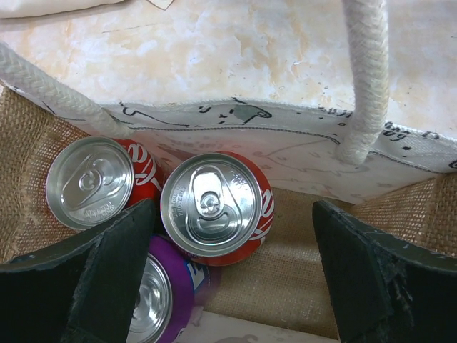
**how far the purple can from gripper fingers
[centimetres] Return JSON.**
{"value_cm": 5.0}

